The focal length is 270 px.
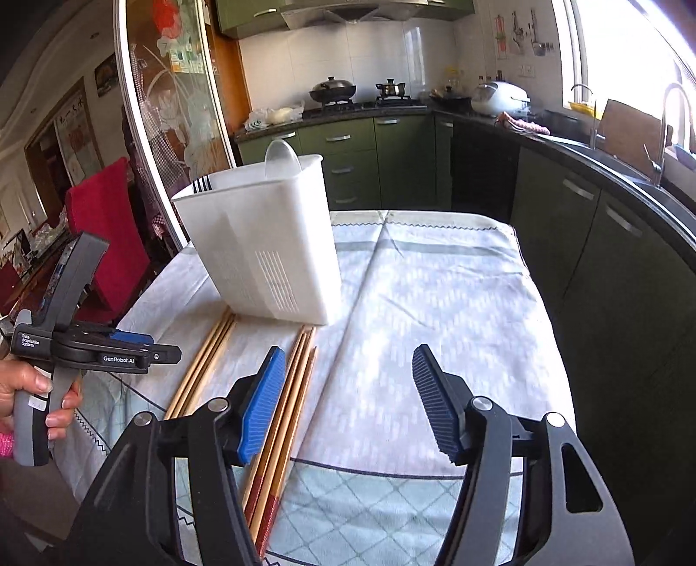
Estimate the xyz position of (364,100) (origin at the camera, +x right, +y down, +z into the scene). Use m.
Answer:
(0.147, -1.462, 1.729)

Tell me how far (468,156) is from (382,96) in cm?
86.6

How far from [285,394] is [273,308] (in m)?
0.095

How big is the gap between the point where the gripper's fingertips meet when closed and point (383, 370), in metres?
0.109

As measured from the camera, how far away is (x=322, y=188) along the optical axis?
213mm

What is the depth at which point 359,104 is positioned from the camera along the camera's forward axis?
1.587m

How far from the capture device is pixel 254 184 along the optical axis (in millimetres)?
175

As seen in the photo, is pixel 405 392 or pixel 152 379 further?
pixel 152 379

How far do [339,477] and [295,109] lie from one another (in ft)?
6.520

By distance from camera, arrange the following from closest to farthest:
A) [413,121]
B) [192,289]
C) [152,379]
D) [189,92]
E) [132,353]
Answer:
[132,353], [152,379], [192,289], [189,92], [413,121]

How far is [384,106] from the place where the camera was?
1.421 metres

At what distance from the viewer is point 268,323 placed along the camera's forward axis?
11.31 inches

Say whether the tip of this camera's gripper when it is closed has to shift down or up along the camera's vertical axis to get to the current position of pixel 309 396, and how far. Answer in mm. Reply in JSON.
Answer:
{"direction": "down", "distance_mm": 57}

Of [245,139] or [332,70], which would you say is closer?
[245,139]

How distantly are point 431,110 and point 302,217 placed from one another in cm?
166.3

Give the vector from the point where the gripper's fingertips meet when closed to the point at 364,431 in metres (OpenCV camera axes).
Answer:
(0.014, 0.075, 0.058)

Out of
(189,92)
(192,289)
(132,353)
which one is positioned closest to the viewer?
(132,353)

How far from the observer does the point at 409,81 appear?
1615 mm

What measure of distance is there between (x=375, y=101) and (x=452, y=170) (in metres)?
0.843

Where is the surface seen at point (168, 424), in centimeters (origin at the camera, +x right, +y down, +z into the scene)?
(-5.9, 4.5, 6.6)

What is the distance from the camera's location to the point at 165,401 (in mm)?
220

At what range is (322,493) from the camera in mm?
151

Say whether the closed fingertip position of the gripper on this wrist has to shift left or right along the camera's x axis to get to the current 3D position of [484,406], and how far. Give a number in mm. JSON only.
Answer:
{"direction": "right", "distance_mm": 43}

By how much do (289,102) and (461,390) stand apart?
2.247 m

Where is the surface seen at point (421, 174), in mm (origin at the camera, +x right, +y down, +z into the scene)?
(517, -768, 1657)

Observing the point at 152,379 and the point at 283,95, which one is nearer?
the point at 152,379

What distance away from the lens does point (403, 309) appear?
27.6cm
